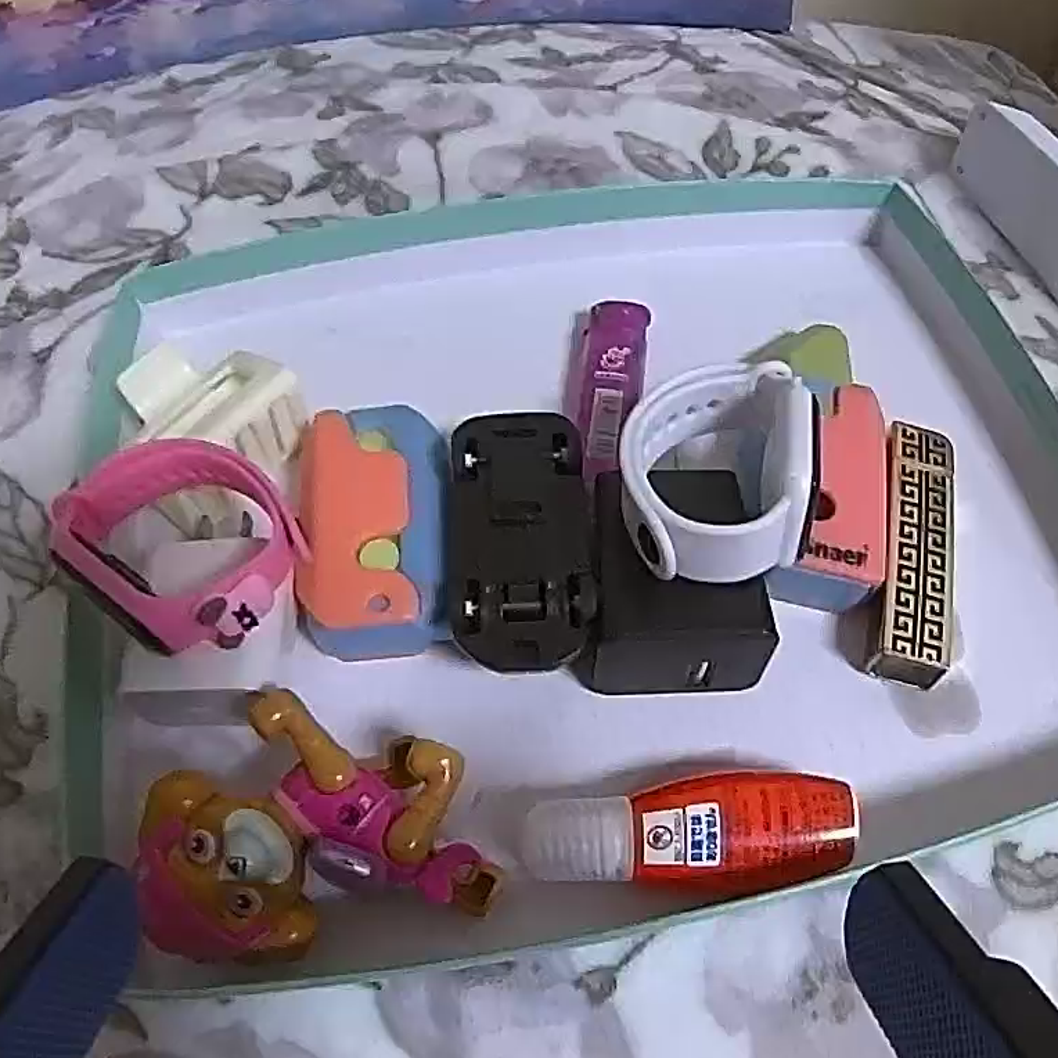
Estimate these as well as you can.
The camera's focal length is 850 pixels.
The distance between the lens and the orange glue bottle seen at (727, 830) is 18 cm.
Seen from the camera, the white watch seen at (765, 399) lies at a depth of 20 cm.
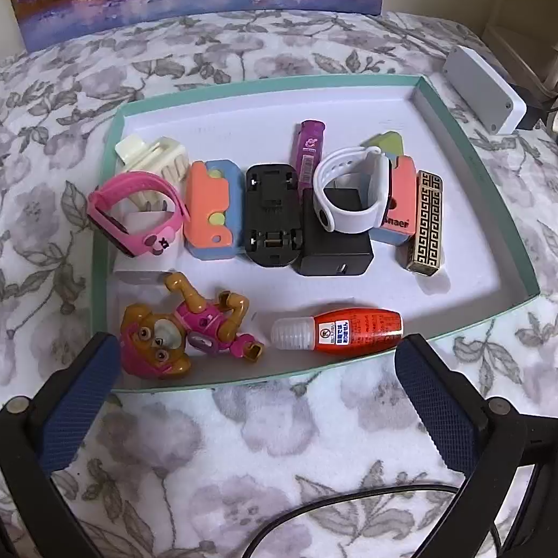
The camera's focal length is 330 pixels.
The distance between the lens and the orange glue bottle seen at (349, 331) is 17 cm.
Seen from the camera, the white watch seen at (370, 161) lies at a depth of 20 cm.
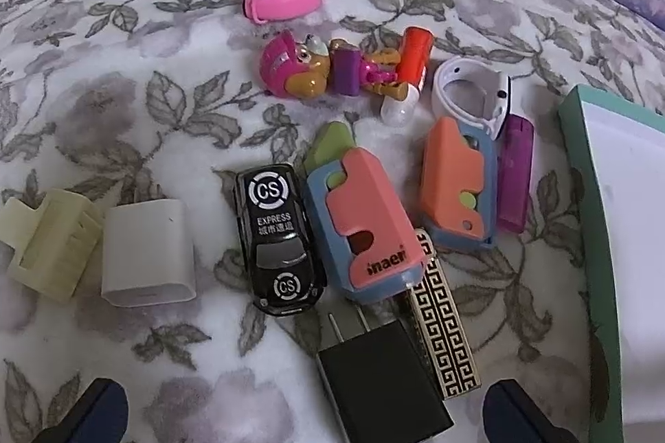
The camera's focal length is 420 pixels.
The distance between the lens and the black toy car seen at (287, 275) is 18 cm.
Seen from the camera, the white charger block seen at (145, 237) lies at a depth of 18 cm.
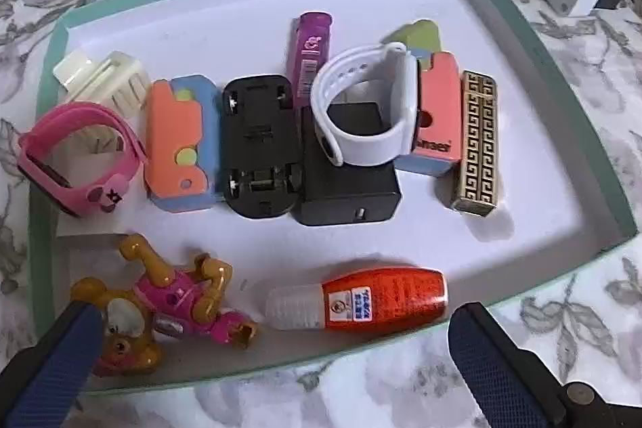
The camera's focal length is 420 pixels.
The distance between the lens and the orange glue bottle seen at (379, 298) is 16 cm.
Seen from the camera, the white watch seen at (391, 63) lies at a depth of 18 cm.
